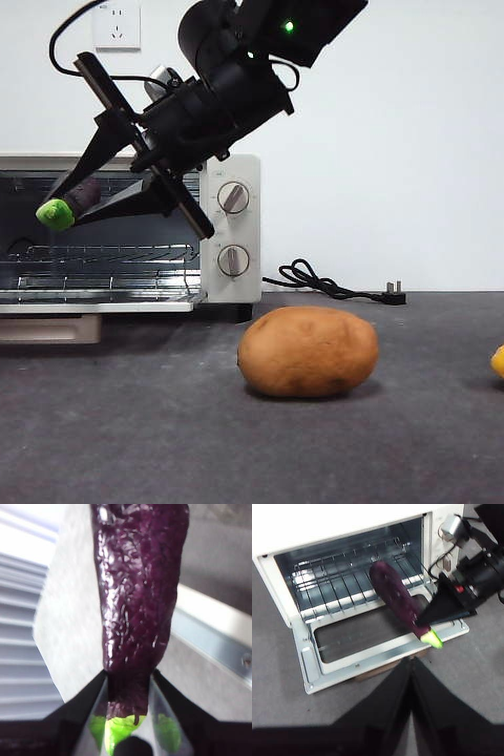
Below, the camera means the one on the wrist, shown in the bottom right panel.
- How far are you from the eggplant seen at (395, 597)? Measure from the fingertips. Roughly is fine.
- 39 centimetres from the fingertips.
